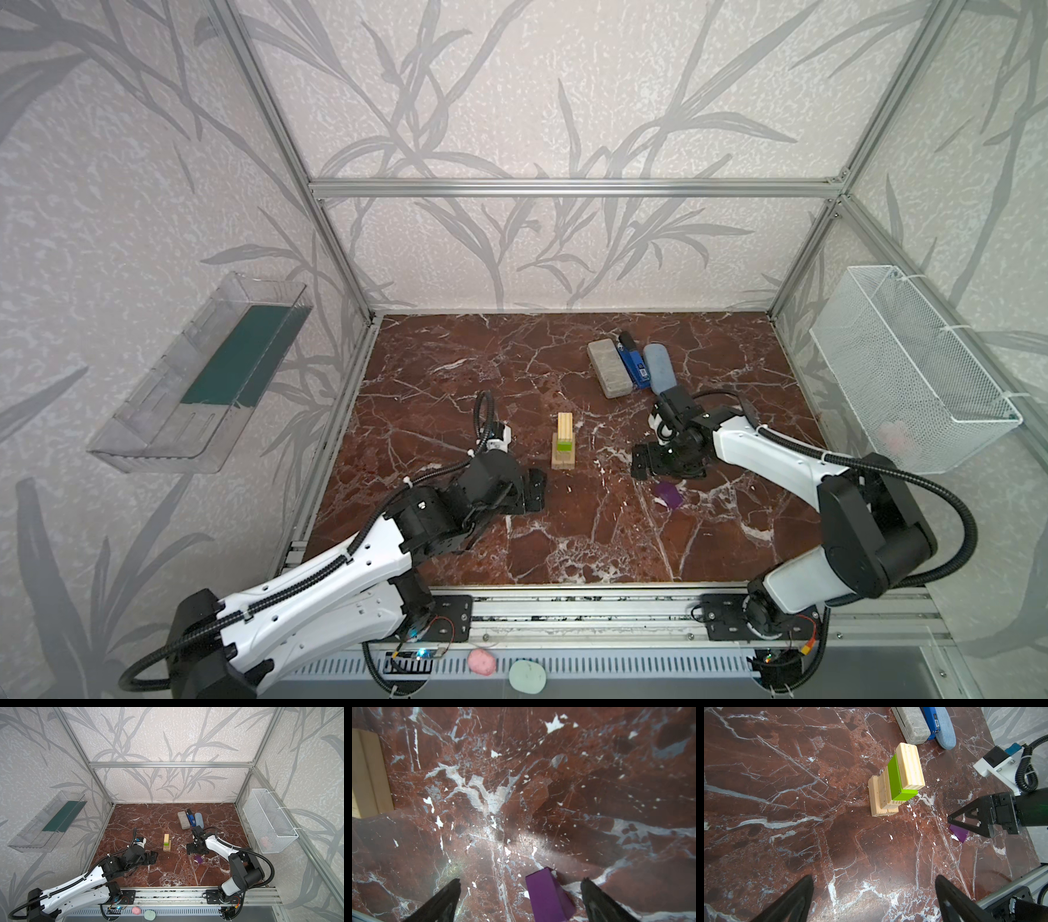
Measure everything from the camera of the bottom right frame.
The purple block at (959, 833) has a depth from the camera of 32 cm.
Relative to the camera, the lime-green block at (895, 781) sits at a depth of 18 cm.
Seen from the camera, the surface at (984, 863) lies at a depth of 34 cm.
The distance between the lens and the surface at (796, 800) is 21 cm.
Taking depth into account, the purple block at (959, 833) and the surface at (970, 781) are 21 cm apart.
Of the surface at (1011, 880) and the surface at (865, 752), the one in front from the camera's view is the surface at (865, 752).
